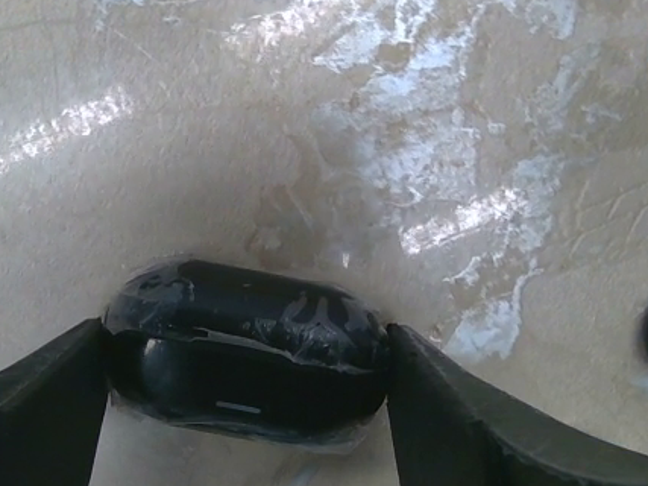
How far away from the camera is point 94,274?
0.144 meters

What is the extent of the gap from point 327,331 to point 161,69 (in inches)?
2.81

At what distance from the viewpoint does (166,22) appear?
0.436 ft

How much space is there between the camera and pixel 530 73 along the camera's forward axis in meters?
0.142

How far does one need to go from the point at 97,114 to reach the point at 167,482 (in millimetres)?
99

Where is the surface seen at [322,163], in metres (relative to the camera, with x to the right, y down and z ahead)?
(-0.001, -0.019, 0.143)

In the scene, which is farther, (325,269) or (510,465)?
(325,269)

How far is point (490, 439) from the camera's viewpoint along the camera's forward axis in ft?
0.262

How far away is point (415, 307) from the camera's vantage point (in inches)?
6.01

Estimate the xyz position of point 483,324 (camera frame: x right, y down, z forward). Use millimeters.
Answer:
(41, 21, 155)

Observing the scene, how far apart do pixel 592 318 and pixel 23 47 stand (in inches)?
6.11

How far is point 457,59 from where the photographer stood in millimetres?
140

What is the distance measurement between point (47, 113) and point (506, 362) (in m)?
0.131

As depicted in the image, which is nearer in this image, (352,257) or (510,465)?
(510,465)

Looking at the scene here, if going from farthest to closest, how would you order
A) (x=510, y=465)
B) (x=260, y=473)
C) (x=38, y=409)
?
1. (x=260, y=473)
2. (x=38, y=409)
3. (x=510, y=465)

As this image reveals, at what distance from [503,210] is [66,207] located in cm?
10.7

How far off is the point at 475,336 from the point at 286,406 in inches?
2.16

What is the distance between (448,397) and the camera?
9.7 cm

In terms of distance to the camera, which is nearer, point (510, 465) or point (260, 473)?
point (510, 465)

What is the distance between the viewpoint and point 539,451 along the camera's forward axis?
0.241 ft

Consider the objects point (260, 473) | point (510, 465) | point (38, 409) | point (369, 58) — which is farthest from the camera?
point (260, 473)

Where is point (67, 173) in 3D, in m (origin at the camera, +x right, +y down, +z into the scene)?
(-0.062, -0.017, 0.139)

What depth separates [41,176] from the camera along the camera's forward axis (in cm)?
13.8
